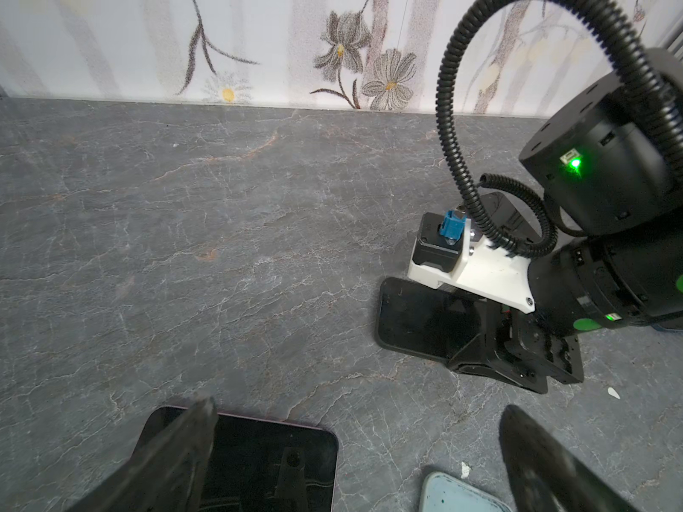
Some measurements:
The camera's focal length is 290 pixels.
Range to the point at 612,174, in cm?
approx. 13 centimeters

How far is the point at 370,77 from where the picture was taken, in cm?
approx. 51 centimeters

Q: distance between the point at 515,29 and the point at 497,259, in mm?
approx. 516 millimeters

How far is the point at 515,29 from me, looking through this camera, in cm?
approx. 49 centimeters

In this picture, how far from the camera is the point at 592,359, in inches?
approx. 12 inches

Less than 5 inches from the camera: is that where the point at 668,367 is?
no

